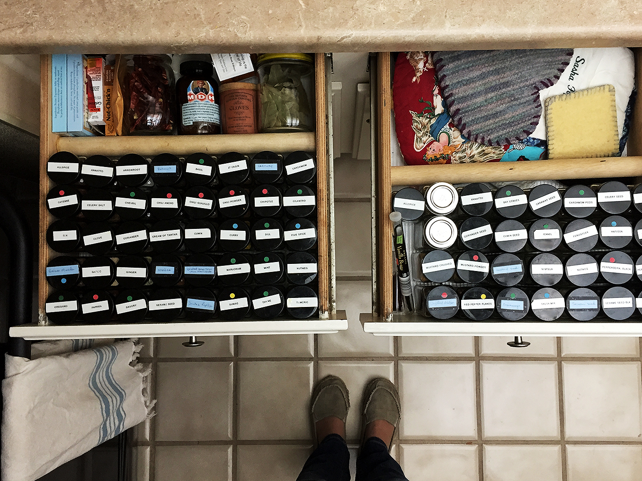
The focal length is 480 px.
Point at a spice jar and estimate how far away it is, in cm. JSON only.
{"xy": [149, 94], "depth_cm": 69.7}
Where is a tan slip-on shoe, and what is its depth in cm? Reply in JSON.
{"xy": [328, 402], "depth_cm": 102.3}
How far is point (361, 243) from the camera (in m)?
1.083
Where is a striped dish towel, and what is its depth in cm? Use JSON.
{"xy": [68, 405], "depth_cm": 76.8}
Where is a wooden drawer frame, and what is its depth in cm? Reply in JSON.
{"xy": [189, 146], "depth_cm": 67.8}
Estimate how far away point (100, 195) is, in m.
0.667
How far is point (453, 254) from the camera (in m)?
0.673
